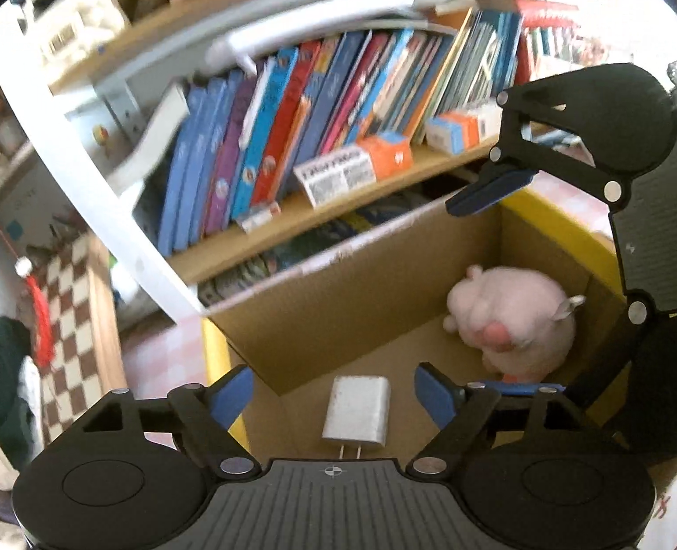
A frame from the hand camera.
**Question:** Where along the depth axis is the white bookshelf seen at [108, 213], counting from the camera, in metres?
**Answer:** ~0.28m

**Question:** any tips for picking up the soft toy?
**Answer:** Gentle grip around the body.

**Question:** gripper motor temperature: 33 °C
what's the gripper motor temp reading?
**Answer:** The gripper motor is at 33 °C.

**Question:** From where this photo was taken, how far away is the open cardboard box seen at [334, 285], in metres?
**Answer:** ~0.22m

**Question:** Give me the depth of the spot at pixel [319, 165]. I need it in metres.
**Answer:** ~0.39m

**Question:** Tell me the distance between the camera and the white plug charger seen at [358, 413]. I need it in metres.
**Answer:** ~0.22m

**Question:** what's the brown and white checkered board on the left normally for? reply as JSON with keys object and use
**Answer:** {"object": "checkered board", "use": "playing board games such as chess or checkers"}

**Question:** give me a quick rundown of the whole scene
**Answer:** An open cardboard box holds a pink plush toy and a white block-shaped object with two metal prongs. Behind it is a shelf lined with books and a few small orange and white boxes. Black gripper parts with blue pads are in the foreground, and a checkered board leans on the left.

